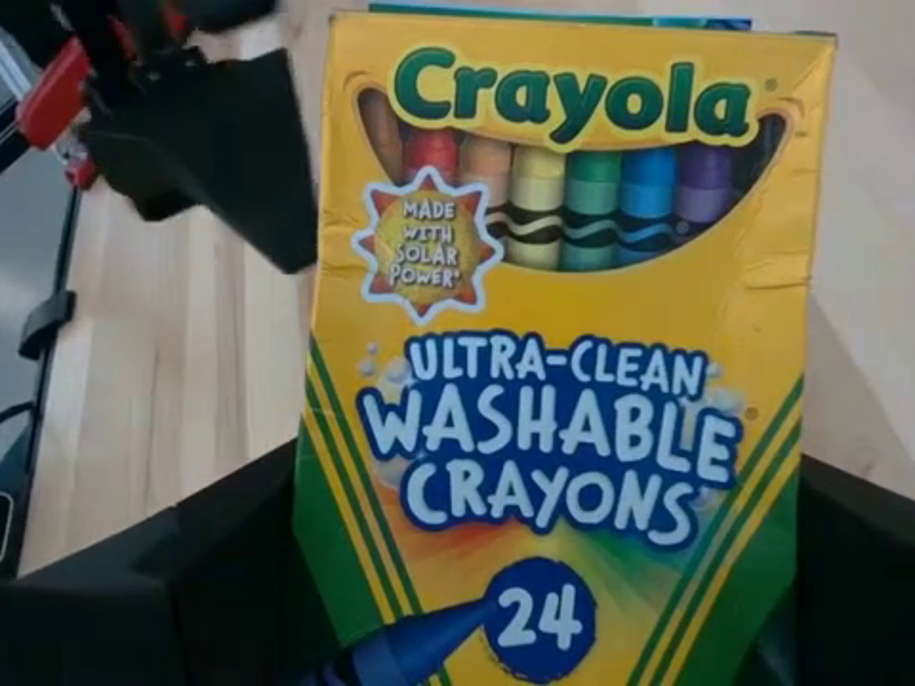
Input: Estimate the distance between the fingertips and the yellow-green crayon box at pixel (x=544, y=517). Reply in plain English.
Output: The distance from the fingertips to the yellow-green crayon box at pixel (x=544, y=517) is 1.1 in.
